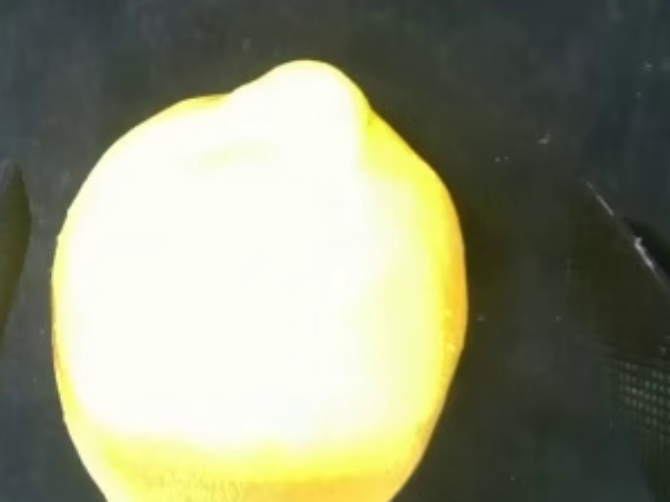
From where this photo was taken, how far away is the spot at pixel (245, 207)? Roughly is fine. 9 cm
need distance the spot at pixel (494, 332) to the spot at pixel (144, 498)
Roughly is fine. 8 cm
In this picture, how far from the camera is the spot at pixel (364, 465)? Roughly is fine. 10 cm
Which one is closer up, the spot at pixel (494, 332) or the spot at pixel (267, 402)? The spot at pixel (267, 402)
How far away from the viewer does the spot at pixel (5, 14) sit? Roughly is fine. 12 cm
